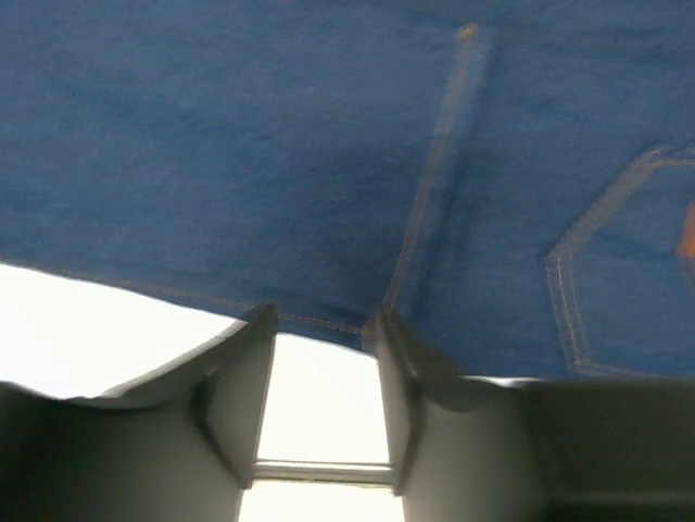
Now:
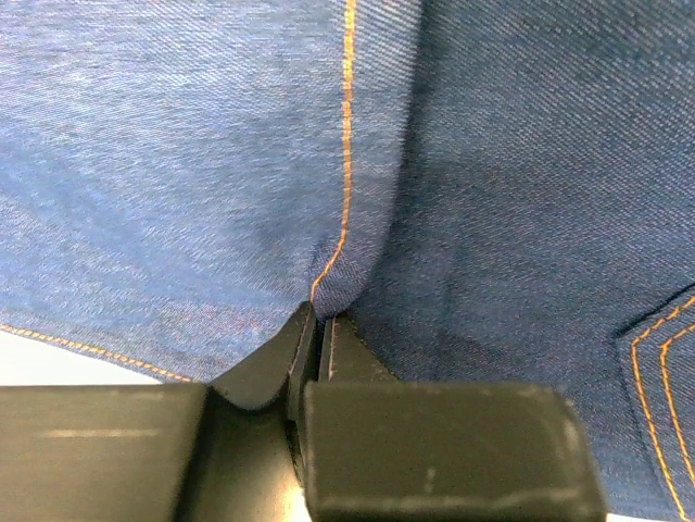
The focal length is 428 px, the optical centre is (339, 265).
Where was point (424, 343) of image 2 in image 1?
[431, 267]
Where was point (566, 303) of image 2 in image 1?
[504, 236]
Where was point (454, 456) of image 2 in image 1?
on the gripper
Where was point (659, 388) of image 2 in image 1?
[546, 285]
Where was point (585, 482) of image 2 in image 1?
on the gripper
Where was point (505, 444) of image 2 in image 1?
on the gripper
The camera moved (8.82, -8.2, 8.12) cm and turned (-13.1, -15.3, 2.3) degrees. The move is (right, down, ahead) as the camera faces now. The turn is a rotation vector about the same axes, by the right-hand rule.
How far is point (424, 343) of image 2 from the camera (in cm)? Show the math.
Same point in image 1: (431, 267)
Lens distortion: small
Without the rotation = (431, 267) rotated by (13.1, 15.3, -2.3) degrees = (564, 155)
Disparity in y = 155 - 343 = -188 px
Pixels from centre = 155 - 265 = -110 px
Depth = (focal length · move down - pixels from centre · move ahead) / disparity = (428 · (-8.2) - (-110) · 8.12) / (-188) = (-3509.6 - (-893.2)) / (-188) = -2616.4 / (-188) = 13.9 cm
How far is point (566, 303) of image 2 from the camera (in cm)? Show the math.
Same point in image 1: (504, 236)
Lens distortion: small
Without the rotation = (504, 236) rotated by (13.1, 15.3, -2.3) degrees = (664, 109)
Disparity in y = 109 - 303 = -194 px
Pixels from centre = 109 - 265 = -156 px
Depth = (focal length · move down - pixels from centre · move ahead) / disparity = (428 · (-8.2) - (-156) · 8.12) / (-194) = (-3509.6 - (-1266.72)) / (-194) = -2242.88 / (-194) = 11.6 cm
